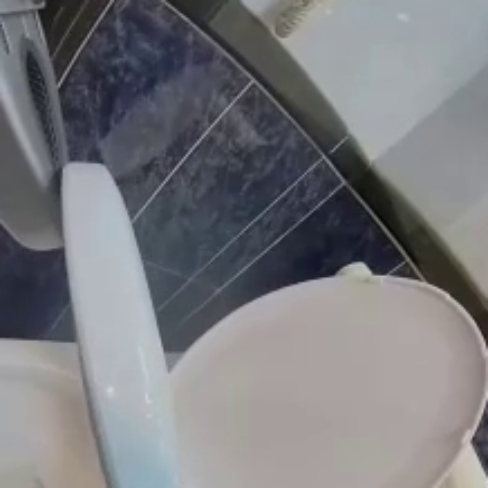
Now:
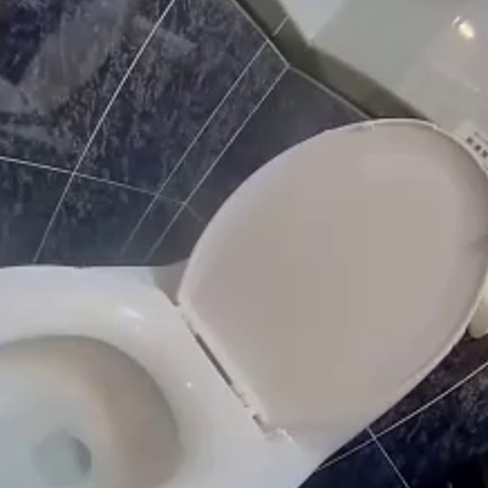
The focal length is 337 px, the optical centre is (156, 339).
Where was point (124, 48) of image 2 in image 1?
[169, 151]
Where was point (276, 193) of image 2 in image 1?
[270, 325]
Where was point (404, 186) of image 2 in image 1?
[393, 354]
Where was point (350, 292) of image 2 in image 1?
[305, 443]
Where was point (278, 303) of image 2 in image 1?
[239, 430]
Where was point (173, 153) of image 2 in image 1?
[211, 247]
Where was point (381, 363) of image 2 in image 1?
out of view
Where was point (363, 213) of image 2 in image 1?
[344, 370]
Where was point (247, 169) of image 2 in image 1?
[280, 276]
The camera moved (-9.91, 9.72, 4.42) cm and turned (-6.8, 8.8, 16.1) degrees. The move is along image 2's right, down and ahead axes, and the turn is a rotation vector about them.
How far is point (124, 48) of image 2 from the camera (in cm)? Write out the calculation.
Same point in image 1: (169, 151)
Lens distortion: too large to triangulate
Depth: about 42.5 cm
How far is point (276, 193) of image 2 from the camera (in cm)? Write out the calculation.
Same point in image 1: (270, 325)
Lens distortion: too large to triangulate
Depth: about 44.7 cm
